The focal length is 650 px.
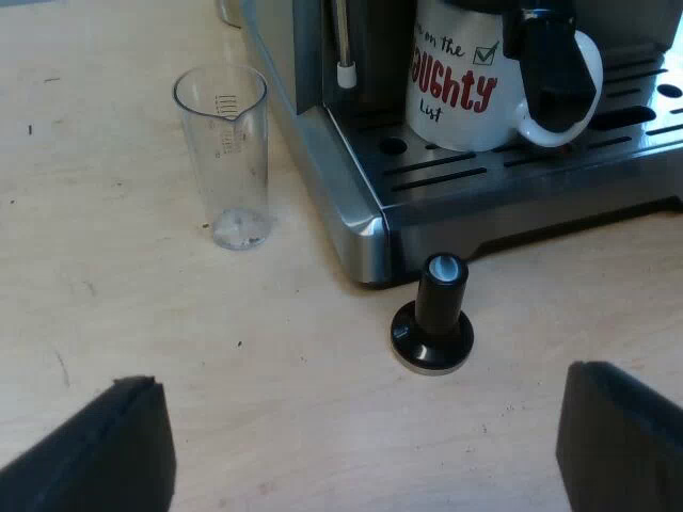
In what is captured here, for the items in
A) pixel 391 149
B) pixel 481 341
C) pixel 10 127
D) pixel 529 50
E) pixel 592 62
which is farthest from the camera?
pixel 10 127

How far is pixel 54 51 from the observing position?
0.594 meters

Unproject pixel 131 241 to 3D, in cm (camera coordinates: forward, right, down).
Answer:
(44.3, -14.9, -2.1)

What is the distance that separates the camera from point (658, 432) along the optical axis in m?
0.089

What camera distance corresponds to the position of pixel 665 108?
0.465m

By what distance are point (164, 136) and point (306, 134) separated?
0.142 meters

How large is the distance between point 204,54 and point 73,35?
129 millimetres

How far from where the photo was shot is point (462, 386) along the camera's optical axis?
375 mm

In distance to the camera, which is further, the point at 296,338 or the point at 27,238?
the point at 27,238

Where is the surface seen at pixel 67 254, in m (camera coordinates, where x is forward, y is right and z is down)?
(0.435, -0.188, -0.012)

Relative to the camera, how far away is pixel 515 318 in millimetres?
407

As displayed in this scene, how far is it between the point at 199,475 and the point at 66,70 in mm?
405

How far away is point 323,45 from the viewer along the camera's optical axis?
0.421m

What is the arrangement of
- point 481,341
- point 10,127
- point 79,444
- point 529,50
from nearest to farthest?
point 79,444 < point 529,50 < point 481,341 < point 10,127

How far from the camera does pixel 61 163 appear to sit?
0.493 meters

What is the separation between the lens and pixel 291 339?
15.52 inches

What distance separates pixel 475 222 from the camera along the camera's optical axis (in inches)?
15.78

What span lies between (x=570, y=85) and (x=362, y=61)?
0.215m

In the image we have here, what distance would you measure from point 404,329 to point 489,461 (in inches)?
3.45

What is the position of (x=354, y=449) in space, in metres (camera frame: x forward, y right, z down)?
(0.349, 0.003, 0.095)

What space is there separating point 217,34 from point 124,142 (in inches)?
6.80

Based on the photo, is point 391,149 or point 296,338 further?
point 391,149

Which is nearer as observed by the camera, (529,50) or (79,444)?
(79,444)
